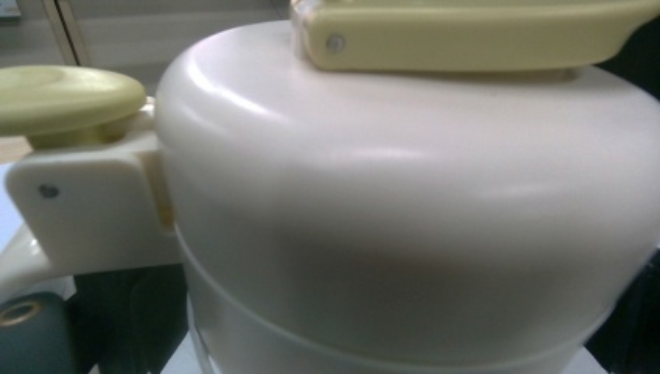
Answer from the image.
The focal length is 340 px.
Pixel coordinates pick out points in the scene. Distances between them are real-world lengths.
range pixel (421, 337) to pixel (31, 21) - 138.3 cm.
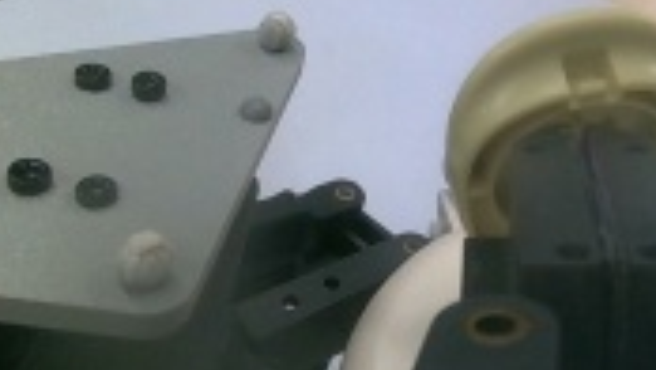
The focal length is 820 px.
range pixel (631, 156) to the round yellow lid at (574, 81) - 1.3 cm.
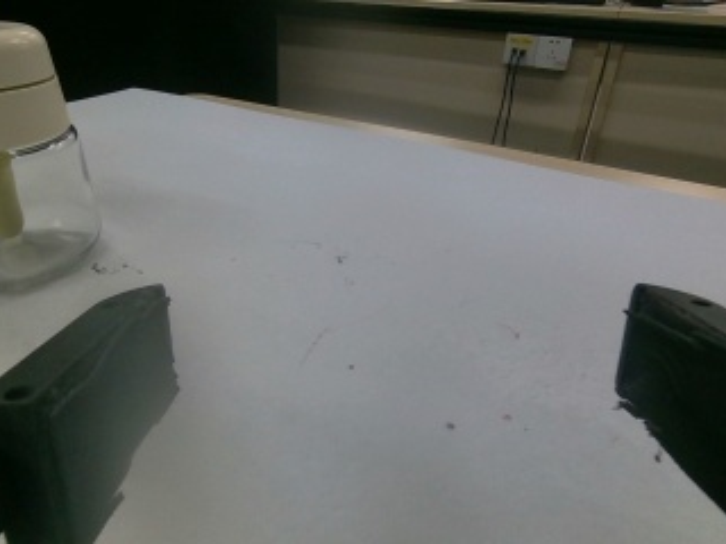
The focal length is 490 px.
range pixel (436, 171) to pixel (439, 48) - 120.6 cm.
